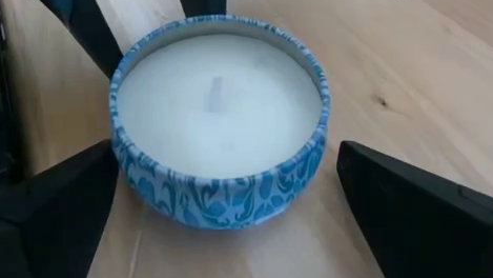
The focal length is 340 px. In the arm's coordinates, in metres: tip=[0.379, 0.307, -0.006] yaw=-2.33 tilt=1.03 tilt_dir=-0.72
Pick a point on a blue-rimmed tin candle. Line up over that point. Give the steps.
Blue-rimmed tin candle: pixel (219, 100)
Where the gripper would land: (233, 156)
Gap right in the image ≈ -0.004 m
Gap up in the image ≈ 0.006 m
Image right, in the arm's axes = (cos(yaw), sin(yaw)) = (cos(-2.33), sin(-2.33)) = (-0.688, -0.725)
Image up, in the arm's axes = (-sin(yaw), cos(yaw)) = (0.725, -0.688)
Move = gap right · image right + gap up · image up = -0.004 · (-0.688, -0.725) + 0.006 · (0.725, -0.688) = (0.007, -0.001) m
Target = tip + move = (0.379, 0.307) + (0.007, -0.001) = (0.386, 0.306) m
Distance to move = √(0.007² + (-0.001)²) = 0.007 m
Lined up before the move (within 0.02 m)? 0.007 < 0.02, so yes
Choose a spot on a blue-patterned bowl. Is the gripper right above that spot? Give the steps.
Blue-patterned bowl: pixel (233, 203)
Where the gripper would land: (233, 156)
Gap right in the image ≈ -0.002 m
Gap up in the image ≈ -0.024 m
Image right, in the arm's axes = (cos(yaw), sin(yaw)) = (cos(-2.33), sin(-2.33)) = (-0.688, -0.725)
Image up, in the arm's axes = (-sin(yaw), cos(yaw)) = (0.725, -0.688)
Move = gap right · image right + gap up · image up = -0.002 · (-0.688, -0.725) + (-0.024) · (0.725, -0.688) = (-0.016, 0.018) m
Target = tip + move = (0.379, 0.307) + (-0.016, 0.018) = (0.363, 0.325) m
Distance to move = √((-0.016)² + 0.018²) = 0.024 m
Lined up (within 0.02 m)? 0.024 ≥ 0.02, so no
